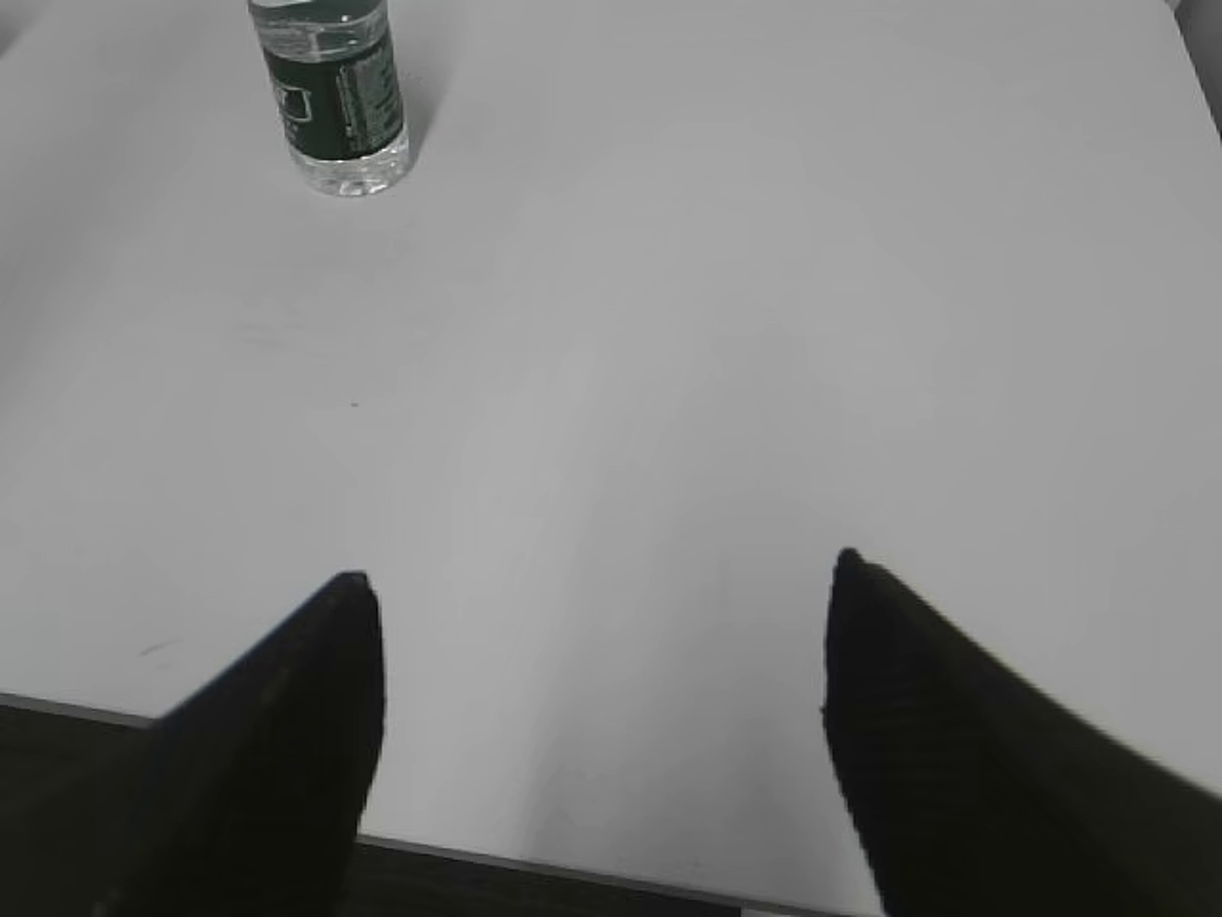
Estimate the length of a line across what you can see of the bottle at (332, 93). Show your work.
Real size ~ 5.6 cm
Edge pixels: (276, 104), (400, 81)
Apparent size = sqrt((400 - 276)**2 + (104 - 81)**2) = 126 px
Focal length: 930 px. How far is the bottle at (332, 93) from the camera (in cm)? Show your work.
Distance = focal length * real size / apparent size = 930 * 5.6 / 126 = 41.3 cm
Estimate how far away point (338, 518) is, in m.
0.378
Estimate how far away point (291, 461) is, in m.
0.391
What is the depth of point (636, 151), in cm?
50.7
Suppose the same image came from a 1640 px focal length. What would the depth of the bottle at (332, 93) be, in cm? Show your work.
Distance = focal length * real size / apparent size = 1640 * 5.6 / 126 = 72.9 cm
